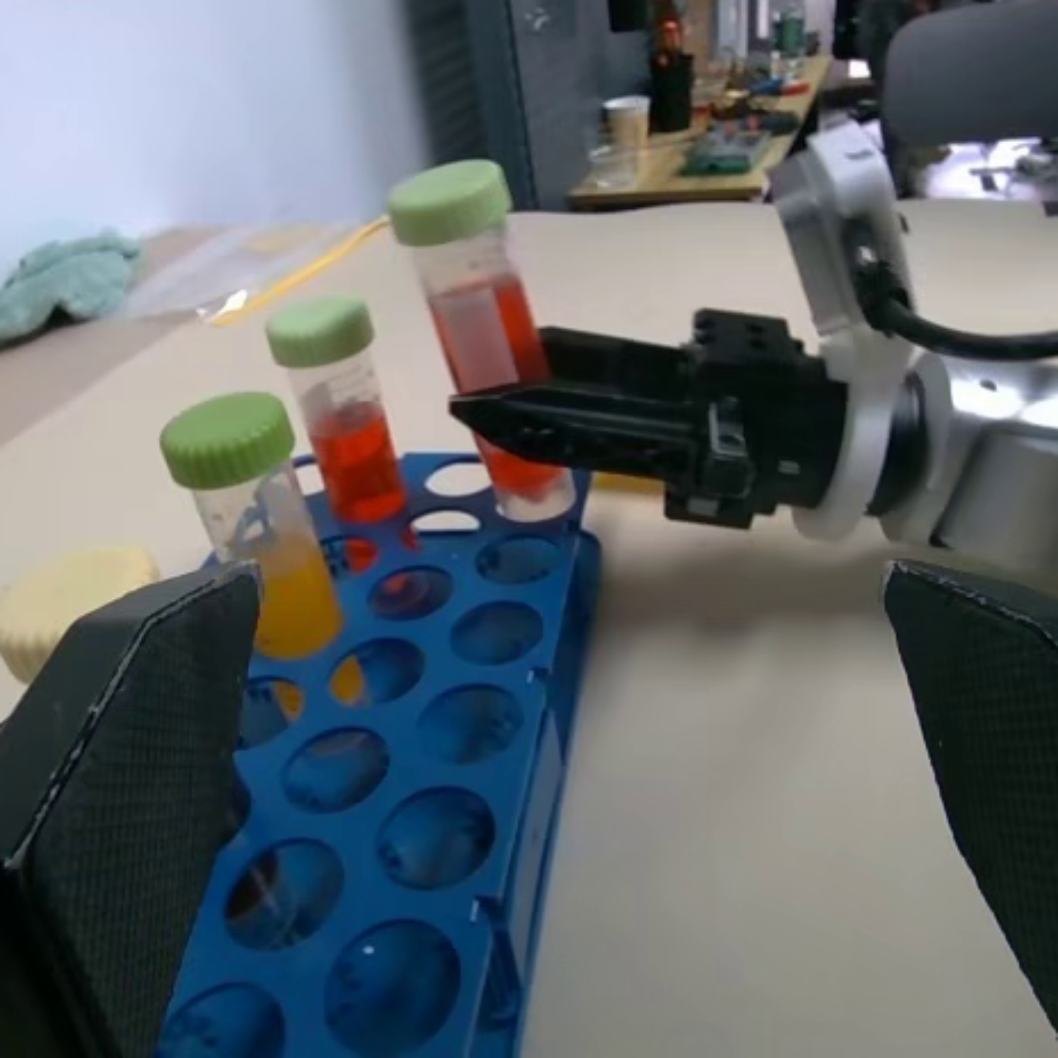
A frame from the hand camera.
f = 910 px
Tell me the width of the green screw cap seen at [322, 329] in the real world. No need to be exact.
33mm
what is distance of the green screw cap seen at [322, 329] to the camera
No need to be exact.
287mm
